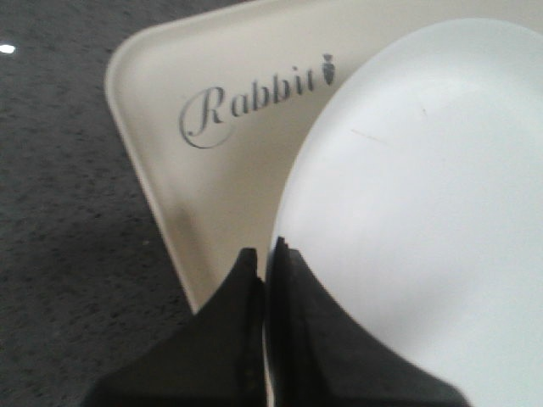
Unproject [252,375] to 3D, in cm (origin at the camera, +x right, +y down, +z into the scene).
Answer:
(-0.3, 3.0, 6.5)

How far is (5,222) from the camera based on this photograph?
0.193 meters

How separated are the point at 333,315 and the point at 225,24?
7.58 inches

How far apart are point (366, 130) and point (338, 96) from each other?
1.9cm

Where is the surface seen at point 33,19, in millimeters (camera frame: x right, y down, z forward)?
(-122, -85, 214)

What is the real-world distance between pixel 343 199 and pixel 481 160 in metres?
0.070

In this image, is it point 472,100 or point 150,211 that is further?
point 150,211

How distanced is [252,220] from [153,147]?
0.205ft

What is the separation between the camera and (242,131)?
224 millimetres

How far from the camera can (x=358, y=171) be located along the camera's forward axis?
0.158 meters

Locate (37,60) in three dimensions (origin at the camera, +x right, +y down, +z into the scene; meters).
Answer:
(-0.118, -0.062, 0.211)

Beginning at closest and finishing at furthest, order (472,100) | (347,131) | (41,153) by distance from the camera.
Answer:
(347,131) < (472,100) < (41,153)

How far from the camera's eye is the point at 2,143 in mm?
199

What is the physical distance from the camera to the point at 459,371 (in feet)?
0.612

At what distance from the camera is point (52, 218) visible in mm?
198

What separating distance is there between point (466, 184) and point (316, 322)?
0.127m

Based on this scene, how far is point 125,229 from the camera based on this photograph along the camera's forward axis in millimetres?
204

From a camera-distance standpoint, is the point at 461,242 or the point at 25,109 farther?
the point at 25,109

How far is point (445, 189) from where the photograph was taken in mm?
175

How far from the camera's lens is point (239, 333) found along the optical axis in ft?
0.246

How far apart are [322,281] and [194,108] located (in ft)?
0.386

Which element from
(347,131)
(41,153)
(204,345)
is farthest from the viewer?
(41,153)

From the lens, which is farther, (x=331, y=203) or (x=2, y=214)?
(x=2, y=214)
